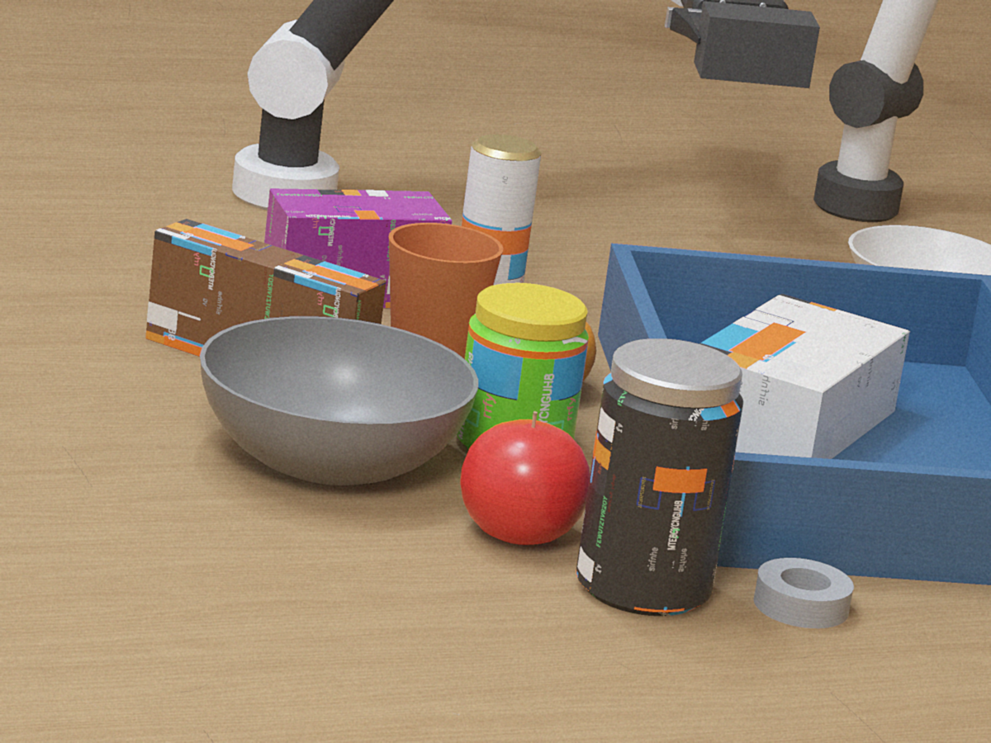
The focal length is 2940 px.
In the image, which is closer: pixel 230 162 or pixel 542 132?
pixel 230 162

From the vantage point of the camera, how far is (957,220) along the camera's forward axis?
2633 mm

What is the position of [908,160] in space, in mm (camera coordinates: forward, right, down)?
(2789, 392, -200)

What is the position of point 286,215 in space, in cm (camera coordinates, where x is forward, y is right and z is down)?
(219.7, -15.6, -11.6)

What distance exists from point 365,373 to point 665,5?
4.281 ft

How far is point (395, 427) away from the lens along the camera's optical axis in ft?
6.120

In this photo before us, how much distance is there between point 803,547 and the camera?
6.179 feet

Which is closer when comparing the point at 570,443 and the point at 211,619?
the point at 211,619

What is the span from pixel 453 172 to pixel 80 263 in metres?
0.442

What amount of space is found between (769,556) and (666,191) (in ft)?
2.544

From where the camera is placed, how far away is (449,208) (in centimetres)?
248.7

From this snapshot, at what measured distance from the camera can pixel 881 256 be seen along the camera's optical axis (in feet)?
8.027

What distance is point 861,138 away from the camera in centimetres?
257.9

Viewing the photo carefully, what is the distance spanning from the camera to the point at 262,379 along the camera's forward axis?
200.2 centimetres

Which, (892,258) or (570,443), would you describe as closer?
(570,443)

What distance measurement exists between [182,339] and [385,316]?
0.186 metres

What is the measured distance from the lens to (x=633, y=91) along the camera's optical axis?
2895 mm
